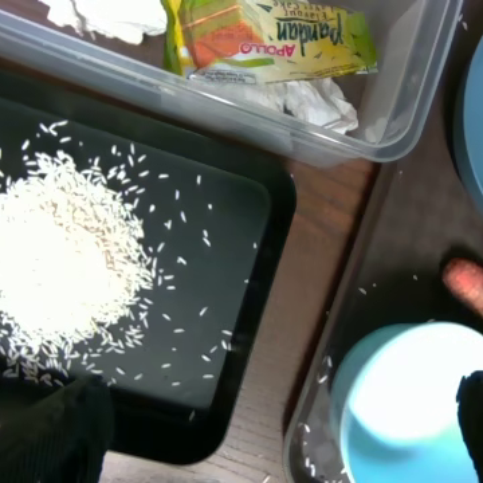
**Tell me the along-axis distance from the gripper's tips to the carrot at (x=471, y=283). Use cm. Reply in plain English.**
Moving straight along its axis, the tool tip reaches the level of the carrot at (x=471, y=283) after 17.8 cm.

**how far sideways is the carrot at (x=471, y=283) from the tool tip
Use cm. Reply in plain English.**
The lateral move that lines the hand up with the carrot at (x=471, y=283) is 12.6 cm to the right.

